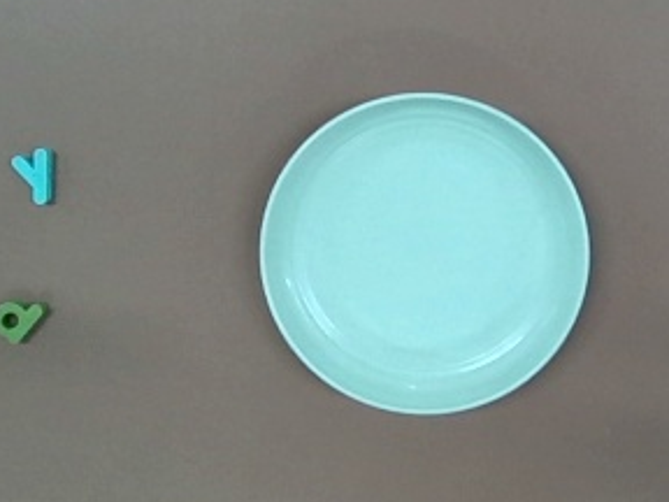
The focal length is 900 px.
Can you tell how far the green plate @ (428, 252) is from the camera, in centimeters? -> 55.9
